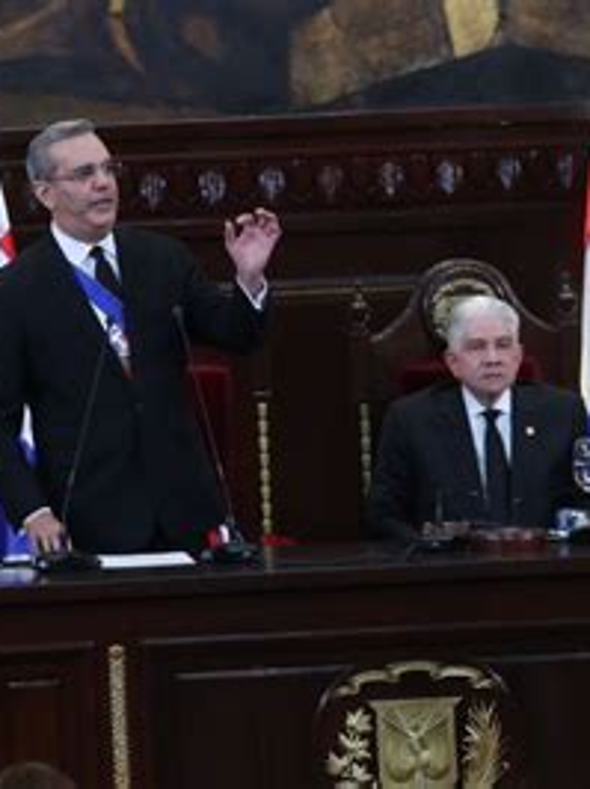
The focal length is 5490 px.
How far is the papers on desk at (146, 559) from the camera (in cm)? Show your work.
Edges: (98, 563), (195, 559)
Real size ~ 20.9 cm
Apparent size = sqrt((195 - 98)**2 + (563 - 559)**2) = 97 px
Distance from the camera = focal length * real size / apparent size = 5490 * 20.9 / 97 = 1182.9 cm
